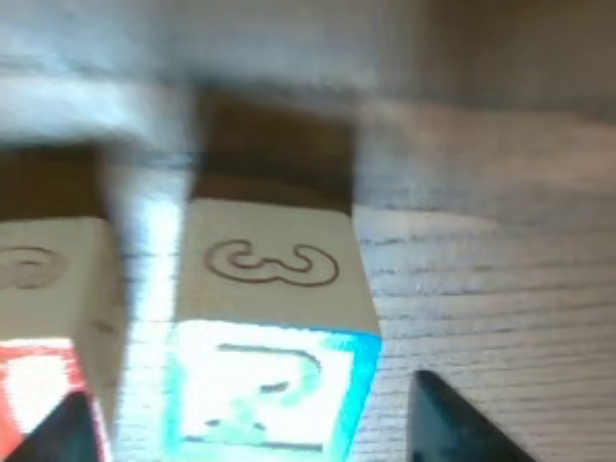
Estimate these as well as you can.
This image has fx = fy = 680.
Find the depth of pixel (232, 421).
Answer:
The depth is 104mm.
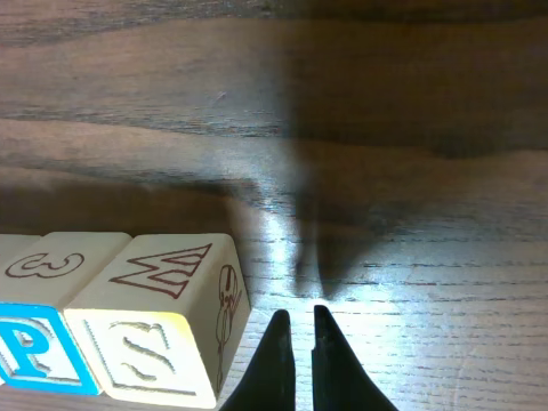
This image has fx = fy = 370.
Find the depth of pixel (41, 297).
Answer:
The depth is 85mm.
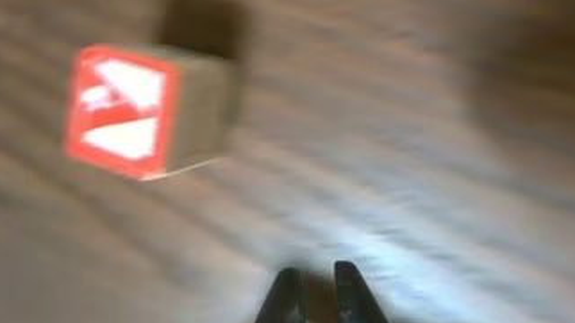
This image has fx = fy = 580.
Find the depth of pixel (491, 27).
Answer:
The depth is 136mm.
